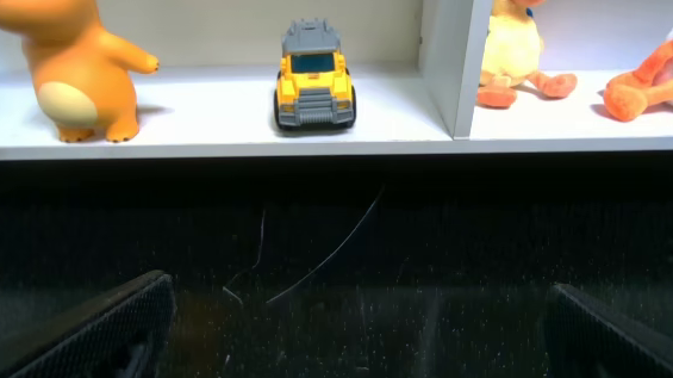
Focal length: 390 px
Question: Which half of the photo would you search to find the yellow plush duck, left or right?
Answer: Right

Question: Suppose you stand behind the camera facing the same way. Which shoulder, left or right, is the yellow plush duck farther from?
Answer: Left

